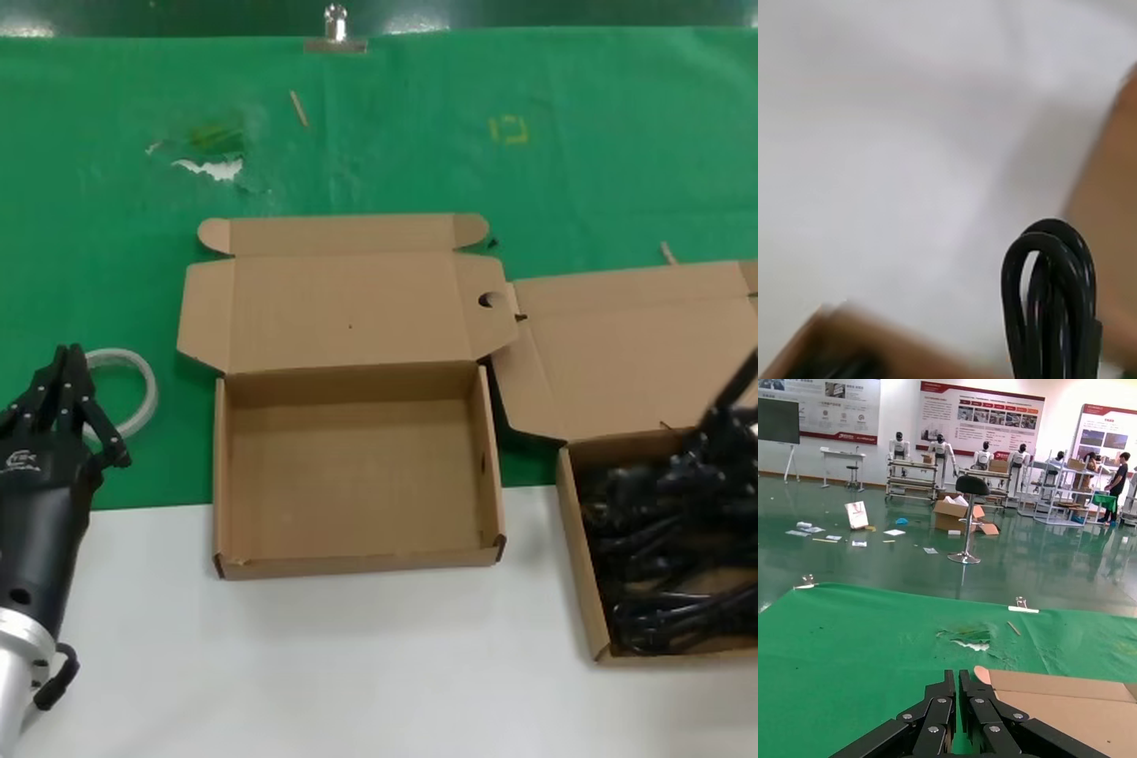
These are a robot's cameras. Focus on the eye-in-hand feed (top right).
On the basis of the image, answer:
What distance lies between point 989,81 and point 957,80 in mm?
28

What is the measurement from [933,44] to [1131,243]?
23.8 cm

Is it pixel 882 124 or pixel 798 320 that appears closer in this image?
pixel 798 320

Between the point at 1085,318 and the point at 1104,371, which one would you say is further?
the point at 1104,371

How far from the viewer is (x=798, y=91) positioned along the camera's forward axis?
45.9 cm

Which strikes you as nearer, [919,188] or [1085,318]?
[1085,318]

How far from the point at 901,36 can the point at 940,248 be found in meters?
0.209

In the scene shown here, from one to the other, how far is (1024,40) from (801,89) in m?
0.209

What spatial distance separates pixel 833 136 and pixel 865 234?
8.4 centimetres

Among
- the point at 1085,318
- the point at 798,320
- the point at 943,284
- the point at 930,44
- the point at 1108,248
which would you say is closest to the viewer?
the point at 1085,318

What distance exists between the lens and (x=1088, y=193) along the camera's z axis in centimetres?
44.7

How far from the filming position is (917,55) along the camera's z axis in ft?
1.668

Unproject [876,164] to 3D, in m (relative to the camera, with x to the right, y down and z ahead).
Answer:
(-0.049, -0.017, 0.432)

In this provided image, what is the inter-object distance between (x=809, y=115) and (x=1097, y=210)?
22.2 cm

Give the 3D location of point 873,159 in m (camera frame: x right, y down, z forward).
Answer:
(-0.051, -0.021, 0.434)

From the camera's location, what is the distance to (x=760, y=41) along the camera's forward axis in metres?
0.481

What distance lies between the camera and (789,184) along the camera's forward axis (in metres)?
0.409

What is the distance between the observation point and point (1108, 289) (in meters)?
0.403

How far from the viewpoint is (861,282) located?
375 millimetres

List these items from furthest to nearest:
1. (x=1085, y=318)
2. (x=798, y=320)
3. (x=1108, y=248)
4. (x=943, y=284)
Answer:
(x=1108, y=248) → (x=943, y=284) → (x=798, y=320) → (x=1085, y=318)

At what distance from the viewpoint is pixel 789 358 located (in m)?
0.295

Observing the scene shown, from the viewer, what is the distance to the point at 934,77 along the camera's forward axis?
497 mm

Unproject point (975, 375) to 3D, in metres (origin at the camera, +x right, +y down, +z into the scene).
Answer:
(0.014, 0.093, 0.298)
